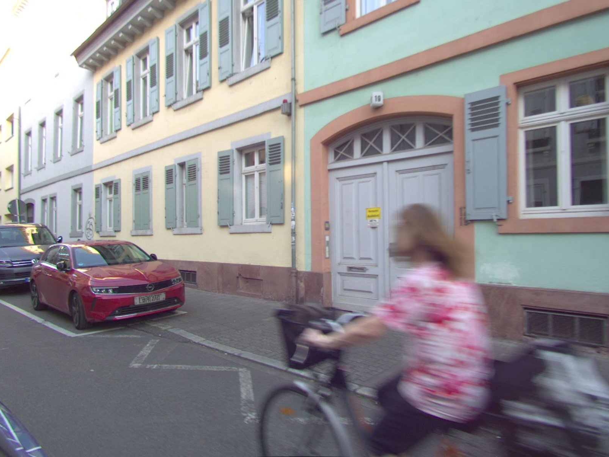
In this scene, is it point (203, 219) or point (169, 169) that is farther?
point (169, 169)

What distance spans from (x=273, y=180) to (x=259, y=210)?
0.98 m

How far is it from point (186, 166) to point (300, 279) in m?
4.94

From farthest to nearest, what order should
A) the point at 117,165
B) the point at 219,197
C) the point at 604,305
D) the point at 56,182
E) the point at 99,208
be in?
1. the point at 56,182
2. the point at 99,208
3. the point at 117,165
4. the point at 219,197
5. the point at 604,305

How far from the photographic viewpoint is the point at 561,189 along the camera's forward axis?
479cm

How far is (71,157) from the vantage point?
54.2 feet

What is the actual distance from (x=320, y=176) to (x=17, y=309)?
740 centimetres

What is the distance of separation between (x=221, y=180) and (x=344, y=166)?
136 inches

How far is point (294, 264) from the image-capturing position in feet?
24.6

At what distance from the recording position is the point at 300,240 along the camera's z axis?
24.7 ft

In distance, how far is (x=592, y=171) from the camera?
9197 millimetres

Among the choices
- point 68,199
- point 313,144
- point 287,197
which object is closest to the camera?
point 313,144

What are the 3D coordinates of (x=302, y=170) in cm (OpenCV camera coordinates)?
(-4, -111, 749)

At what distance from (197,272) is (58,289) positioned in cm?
350

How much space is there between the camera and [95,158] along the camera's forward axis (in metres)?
14.8

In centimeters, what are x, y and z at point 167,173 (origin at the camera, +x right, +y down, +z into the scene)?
(-395, -155, 1093)

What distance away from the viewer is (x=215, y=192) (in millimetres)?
9464

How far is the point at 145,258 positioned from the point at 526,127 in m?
7.15

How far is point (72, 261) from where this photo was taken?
7.80 meters

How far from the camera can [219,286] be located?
9.24 m

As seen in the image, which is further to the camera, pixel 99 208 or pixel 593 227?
pixel 99 208

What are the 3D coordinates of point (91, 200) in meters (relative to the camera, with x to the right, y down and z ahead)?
(-8.48, -1.06, 15.06)
